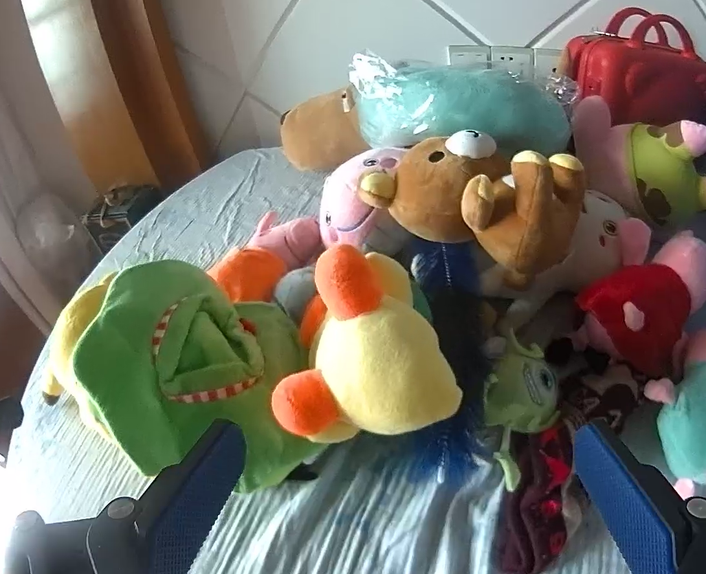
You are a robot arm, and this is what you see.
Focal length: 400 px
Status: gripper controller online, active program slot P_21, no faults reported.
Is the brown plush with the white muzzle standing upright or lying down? It is lying down on top of other plush toys.
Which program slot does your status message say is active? The active program slot is P_21.
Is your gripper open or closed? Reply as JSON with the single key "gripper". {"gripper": "open"}
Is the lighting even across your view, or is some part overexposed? The lighting is uneven, with the lower left edge of the view overexposed.
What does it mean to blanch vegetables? Boil them briefly, then chill in ice water.
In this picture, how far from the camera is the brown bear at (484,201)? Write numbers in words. Two hundred seventy-seven millimetres
